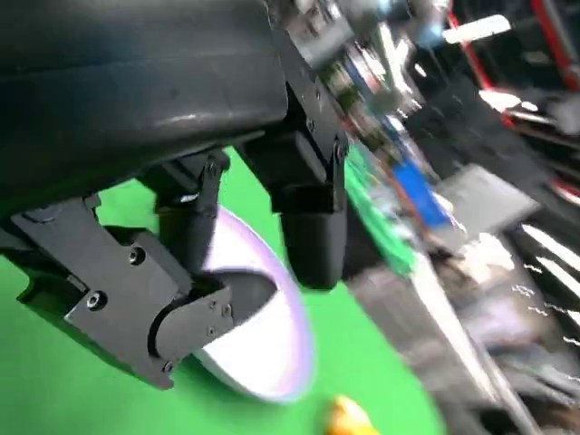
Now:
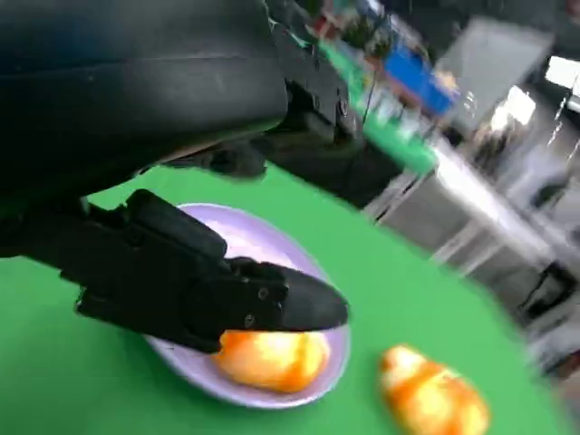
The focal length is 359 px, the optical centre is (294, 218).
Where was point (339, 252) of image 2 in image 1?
[319, 303]
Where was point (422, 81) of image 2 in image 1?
[422, 196]
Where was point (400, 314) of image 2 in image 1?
[356, 378]
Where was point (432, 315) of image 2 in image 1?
[382, 393]
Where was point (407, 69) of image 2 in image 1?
[412, 182]
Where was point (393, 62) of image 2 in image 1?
[402, 173]
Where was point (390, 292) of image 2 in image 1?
[352, 356]
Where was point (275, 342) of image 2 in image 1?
[264, 335]
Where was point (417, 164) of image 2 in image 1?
[398, 265]
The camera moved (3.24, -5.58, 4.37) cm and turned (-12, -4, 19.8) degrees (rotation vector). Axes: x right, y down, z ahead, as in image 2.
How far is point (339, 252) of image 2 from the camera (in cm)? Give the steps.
In image 1: (319, 303)
Lens distortion: small
Without the rotation = (319, 303) rotated by (12, 4, -19.8) degrees = (357, 211)
Parallax in y = 211 - 252 = -41 px
Pixels from centre = 211 - 218 = -7 px
Depth = (focal length * move down - pixels from centre * move ahead) / parallax = (359 * (-5.58) - (-7) * 4.37) / (-41) = (-2003.22 - (-30.59)) / (-41) = -1972.63 / (-41) = 48.1 cm
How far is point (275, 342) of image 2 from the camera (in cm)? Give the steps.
In image 1: (264, 335)
Lens distortion: small
Without the rotation = (264, 335) rotated by (12, 4, -19.8) degrees = (316, 256)
Parallax in y = 256 - 342 = -86 px
Pixels from centre = 256 - 218 = 38 px
Depth = (focal length * move down - pixels from centre * move ahead) / parallax = (359 * (-5.58) - 38 * 4.37) / (-86) = (-2003.22 - 166.06) / (-86) = -2169.28 / (-86) = 25.2 cm
